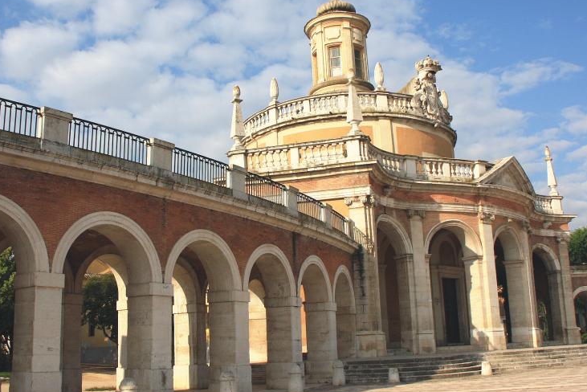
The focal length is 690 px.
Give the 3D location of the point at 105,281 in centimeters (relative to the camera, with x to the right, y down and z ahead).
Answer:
(-1061, 483, 3876)

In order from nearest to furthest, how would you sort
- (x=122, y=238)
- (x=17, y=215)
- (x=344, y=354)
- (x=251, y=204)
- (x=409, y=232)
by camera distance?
(x=17, y=215) → (x=122, y=238) → (x=251, y=204) → (x=344, y=354) → (x=409, y=232)

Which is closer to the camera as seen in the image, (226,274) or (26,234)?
(26,234)

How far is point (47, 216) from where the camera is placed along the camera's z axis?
1402 cm

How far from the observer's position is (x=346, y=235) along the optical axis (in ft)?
87.0

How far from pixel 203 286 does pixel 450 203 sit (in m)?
13.5

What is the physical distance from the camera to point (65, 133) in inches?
574

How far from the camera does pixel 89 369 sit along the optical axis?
1347 inches

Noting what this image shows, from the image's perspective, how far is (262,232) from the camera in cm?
2059

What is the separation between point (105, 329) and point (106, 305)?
3.55 m

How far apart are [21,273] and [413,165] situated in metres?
21.5

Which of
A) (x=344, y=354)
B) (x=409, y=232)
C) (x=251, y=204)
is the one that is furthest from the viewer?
(x=409, y=232)

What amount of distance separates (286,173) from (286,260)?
7.98m

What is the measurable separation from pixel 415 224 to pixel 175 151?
1646 cm

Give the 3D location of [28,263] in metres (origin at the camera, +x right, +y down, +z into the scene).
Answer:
(-5.33, 1.35, 13.72)

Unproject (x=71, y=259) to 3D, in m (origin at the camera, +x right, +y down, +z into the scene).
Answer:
(-6.31, 1.82, 19.41)

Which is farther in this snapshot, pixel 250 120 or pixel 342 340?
pixel 250 120

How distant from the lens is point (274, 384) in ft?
69.9

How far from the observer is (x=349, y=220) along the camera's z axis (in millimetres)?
28071

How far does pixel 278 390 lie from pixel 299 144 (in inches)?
455

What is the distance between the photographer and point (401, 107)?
34919mm

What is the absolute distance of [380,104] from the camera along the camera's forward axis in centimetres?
3444

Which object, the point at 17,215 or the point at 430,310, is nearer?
the point at 17,215
